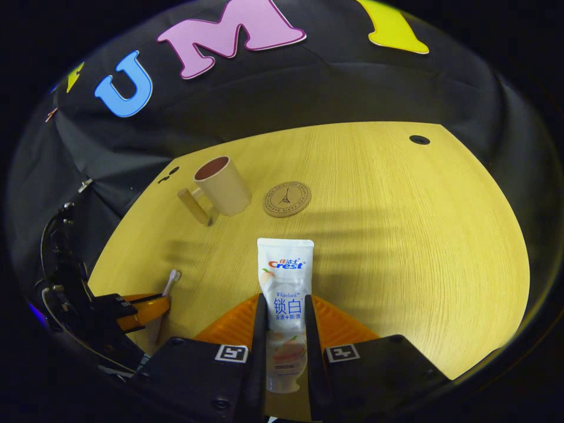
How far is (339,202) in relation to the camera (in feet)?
0.95

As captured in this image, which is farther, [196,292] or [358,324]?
[196,292]

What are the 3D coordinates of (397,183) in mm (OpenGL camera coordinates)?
(195, 55, -275)

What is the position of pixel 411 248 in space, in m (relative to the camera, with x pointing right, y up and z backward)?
(0.165, -0.053, -0.196)

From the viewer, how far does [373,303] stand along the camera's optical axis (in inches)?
6.67

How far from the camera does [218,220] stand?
35.5 cm

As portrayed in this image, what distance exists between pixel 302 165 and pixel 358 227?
0.684ft

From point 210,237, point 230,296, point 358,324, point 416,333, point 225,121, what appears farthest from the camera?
point 225,121

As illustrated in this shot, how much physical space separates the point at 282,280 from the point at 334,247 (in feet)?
0.42

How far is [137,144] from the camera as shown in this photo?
610 mm

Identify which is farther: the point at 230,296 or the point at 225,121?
the point at 225,121

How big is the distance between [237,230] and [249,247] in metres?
0.05

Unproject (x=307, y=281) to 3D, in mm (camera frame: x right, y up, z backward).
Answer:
(19, -60, -134)

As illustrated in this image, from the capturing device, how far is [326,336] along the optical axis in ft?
0.25

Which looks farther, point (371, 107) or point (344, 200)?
point (371, 107)

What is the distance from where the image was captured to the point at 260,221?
12.48 inches

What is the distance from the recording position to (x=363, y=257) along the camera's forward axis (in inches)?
8.43

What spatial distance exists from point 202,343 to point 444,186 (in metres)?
0.38

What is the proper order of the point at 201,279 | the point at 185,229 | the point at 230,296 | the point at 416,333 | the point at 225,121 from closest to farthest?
the point at 416,333 < the point at 230,296 < the point at 201,279 < the point at 185,229 < the point at 225,121

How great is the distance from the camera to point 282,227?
292 millimetres

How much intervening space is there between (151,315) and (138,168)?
0.84 m

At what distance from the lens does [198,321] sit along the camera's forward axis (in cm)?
21.4

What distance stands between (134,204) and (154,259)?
477mm
